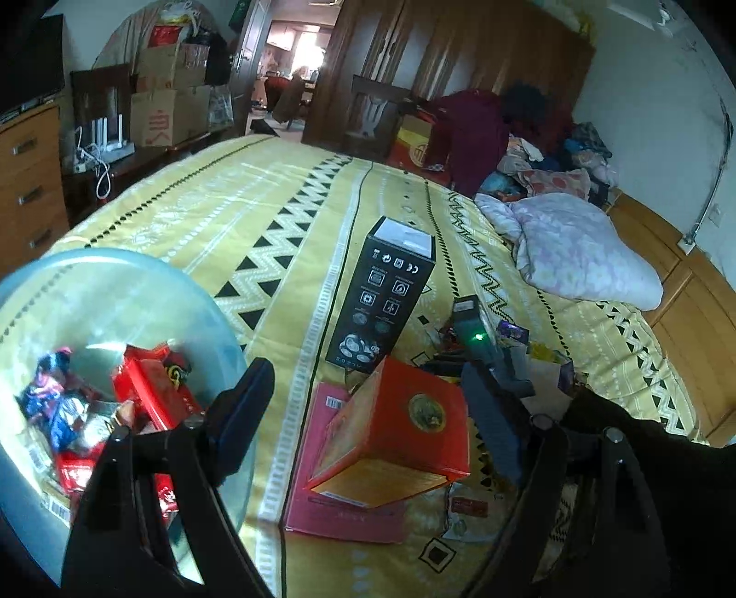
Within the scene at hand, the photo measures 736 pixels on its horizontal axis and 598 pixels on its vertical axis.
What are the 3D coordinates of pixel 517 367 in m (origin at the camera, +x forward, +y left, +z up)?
(0.241, -0.151, -0.072)

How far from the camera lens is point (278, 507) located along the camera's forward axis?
0.180m

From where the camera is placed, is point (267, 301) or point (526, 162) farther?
point (526, 162)

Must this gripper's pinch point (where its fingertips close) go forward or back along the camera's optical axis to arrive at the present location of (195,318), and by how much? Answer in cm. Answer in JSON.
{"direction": "forward", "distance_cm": 7.0}

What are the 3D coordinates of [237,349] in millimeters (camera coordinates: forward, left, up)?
(178, 87, -37)

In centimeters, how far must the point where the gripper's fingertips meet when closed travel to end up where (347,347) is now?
18.3

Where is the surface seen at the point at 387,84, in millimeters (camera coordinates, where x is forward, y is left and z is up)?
(1421, -152, 1325)

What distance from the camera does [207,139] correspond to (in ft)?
4.398

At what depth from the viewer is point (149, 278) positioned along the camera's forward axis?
0.661 ft

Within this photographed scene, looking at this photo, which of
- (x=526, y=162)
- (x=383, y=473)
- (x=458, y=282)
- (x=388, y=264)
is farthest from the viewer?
(x=526, y=162)

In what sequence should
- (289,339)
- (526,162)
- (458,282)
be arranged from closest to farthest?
(289,339) < (458,282) < (526,162)

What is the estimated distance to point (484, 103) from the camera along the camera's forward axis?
3.996ft

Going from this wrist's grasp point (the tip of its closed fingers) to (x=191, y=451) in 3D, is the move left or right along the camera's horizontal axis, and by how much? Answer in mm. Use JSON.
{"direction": "left", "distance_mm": 46}

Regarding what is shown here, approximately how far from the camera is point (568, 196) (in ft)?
3.205

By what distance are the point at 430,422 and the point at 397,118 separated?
1783 millimetres

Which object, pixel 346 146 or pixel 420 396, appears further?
pixel 346 146

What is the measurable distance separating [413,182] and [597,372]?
2.885 ft

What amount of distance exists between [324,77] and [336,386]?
1.933 meters

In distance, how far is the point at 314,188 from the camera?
0.691 meters

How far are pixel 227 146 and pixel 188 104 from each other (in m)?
0.698

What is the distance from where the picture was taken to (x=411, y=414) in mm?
146

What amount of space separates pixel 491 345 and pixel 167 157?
59.08 inches

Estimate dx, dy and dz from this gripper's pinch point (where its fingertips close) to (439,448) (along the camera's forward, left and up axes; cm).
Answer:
(0.4, -4.2, -4.9)

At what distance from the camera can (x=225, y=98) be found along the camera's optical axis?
4.483 feet

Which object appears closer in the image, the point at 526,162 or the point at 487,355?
the point at 487,355

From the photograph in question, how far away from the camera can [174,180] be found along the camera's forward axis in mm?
514

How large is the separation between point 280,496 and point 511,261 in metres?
0.816
